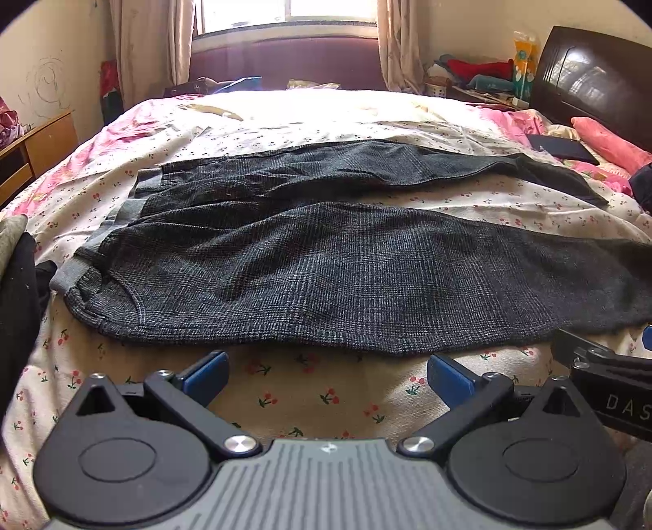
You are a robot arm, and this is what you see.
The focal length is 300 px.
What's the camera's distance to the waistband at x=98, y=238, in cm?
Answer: About 25.7 centimetres.
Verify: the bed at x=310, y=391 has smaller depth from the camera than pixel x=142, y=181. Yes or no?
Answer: yes
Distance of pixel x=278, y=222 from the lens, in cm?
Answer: Around 27.7 centimetres.
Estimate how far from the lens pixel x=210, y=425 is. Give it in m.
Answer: 0.065 metres, roughly.
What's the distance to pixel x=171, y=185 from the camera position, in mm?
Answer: Somewhere near 374 millimetres.
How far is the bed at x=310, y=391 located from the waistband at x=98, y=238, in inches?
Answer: 10.8 inches
